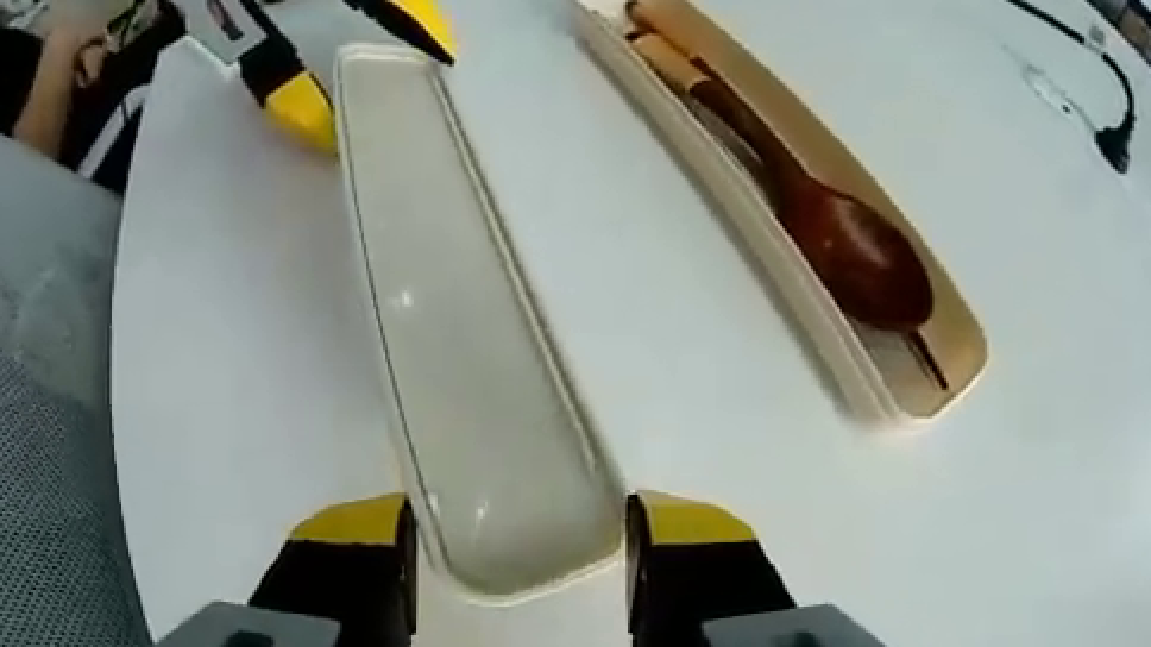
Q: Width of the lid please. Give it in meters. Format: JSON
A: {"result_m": 0.051}
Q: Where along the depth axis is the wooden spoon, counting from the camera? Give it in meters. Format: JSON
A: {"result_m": 0.143}
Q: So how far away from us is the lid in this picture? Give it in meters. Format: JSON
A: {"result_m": 0.161}
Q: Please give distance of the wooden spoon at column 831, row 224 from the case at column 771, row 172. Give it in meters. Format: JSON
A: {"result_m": 0.035}
